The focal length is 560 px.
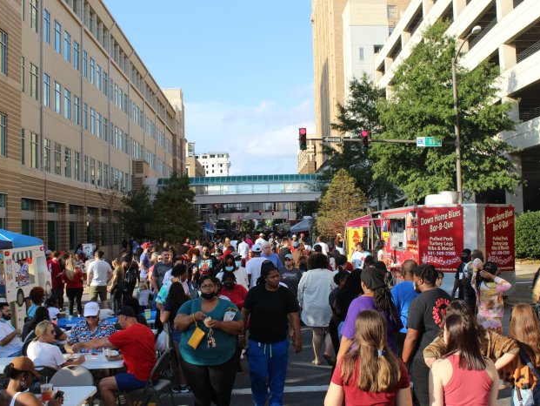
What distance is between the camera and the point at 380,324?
3433mm

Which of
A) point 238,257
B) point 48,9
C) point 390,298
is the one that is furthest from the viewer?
point 48,9

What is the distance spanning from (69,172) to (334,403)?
3383cm

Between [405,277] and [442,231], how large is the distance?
9.76 meters

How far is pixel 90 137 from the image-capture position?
39326 millimetres

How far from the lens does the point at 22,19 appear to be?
26.0 meters

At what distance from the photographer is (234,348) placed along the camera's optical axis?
5.51m

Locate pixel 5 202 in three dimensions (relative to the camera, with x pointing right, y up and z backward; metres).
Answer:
(-10.79, 0.02, -23.02)

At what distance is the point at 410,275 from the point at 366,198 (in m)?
32.4

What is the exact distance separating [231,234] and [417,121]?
3584 cm

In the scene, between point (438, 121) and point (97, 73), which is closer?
point (438, 121)

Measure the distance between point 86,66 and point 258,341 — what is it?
36684mm

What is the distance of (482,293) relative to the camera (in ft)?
26.2

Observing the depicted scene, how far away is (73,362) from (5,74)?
1922 centimetres

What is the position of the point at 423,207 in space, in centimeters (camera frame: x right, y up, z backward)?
(441, -14, -1601)

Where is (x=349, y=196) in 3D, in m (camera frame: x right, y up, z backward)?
(5.09, 0.42, -35.97)

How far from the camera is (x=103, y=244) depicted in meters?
42.9

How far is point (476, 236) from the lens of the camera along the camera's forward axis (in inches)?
607

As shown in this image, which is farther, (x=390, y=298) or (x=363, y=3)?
(x=363, y=3)

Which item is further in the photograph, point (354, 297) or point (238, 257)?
point (238, 257)

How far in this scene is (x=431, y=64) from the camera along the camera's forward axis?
23864 millimetres

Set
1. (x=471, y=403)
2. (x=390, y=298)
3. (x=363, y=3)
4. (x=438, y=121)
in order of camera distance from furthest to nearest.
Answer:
(x=363, y=3) → (x=438, y=121) → (x=390, y=298) → (x=471, y=403)

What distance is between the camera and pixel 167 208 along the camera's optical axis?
1489 inches
